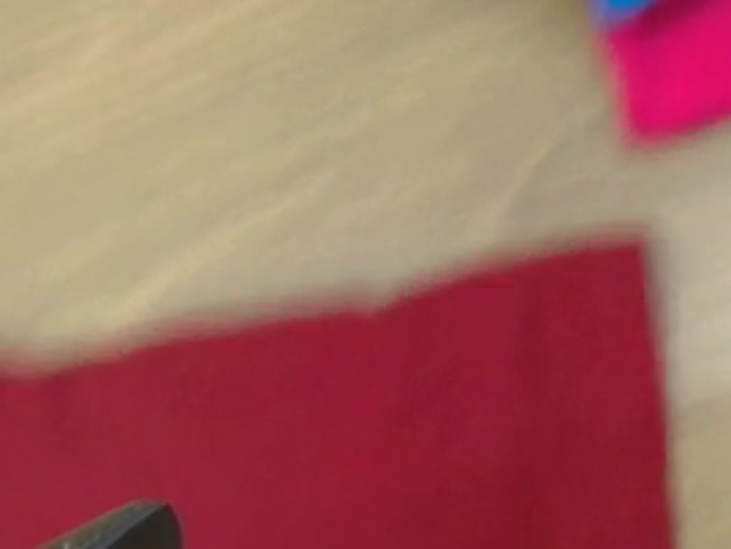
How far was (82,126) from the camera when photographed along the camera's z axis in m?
0.38

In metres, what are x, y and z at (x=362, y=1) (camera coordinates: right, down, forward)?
(0.001, -0.085, 0.352)

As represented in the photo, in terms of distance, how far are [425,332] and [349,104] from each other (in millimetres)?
77

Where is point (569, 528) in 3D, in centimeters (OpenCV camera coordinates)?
(6.0, 7.5, 30.7)

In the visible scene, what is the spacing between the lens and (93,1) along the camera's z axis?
38.3 cm

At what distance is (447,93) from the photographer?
0.34m

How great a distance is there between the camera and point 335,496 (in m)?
0.33

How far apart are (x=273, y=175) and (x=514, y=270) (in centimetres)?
8.5

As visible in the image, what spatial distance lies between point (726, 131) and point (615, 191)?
1.44 inches

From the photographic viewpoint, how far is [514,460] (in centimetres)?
31.5

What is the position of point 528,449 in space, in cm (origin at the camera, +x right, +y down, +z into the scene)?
(4.9, 5.2, 31.4)

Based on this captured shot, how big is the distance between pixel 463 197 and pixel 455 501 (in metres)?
0.09

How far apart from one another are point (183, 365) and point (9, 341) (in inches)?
2.55

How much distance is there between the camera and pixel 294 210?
13.78 inches

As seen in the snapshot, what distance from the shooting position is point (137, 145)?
1.218ft

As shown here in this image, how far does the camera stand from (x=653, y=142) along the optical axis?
315mm

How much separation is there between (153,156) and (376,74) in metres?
0.08

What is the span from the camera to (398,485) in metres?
0.33
